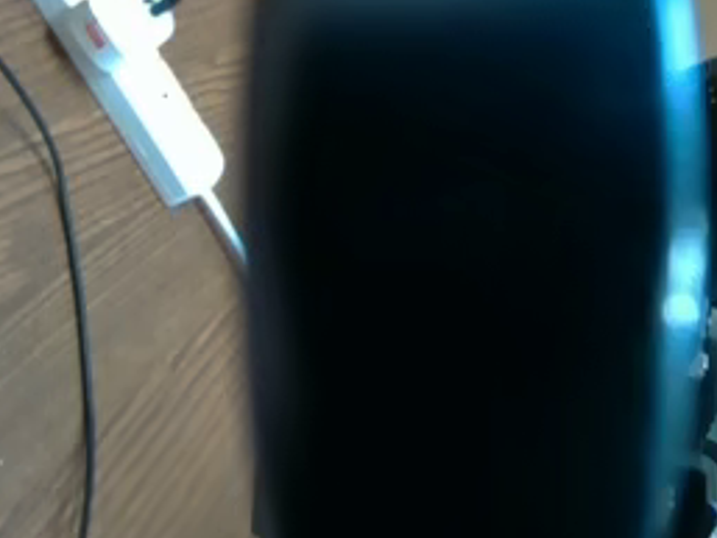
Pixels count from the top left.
Question: Looking at this photo, would you say the surface at (x=71, y=344) is nearer to the camera than the surface at (x=227, y=313)? Yes or no?
Answer: yes

Question: Looking at this photo, would you say the surface at (x=48, y=400) is nearer to the camera than the surface at (x=124, y=221)? Yes or no?
Answer: yes

Question: Looking at this photo, what's the depth of the surface at (x=65, y=369)?
Answer: 21.4 inches

Question: Depth estimate for the surface at (x=138, y=372), please.
Answer: 23.0 inches

Question: How far does the surface at (x=121, y=243) lie from the point of view of this shot?
Answer: 23.9 inches

